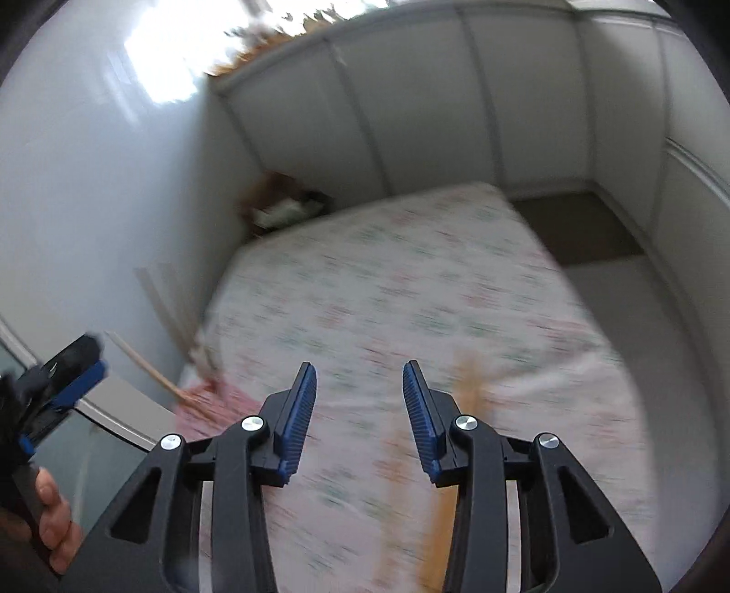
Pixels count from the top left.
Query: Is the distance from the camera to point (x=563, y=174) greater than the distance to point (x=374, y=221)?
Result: Yep.
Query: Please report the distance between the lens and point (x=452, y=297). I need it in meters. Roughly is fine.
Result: 0.34 m.
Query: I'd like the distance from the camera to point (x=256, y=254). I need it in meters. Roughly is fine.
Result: 0.60 m.
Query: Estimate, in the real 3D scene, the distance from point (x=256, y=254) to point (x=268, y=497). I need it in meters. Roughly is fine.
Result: 0.50 m.
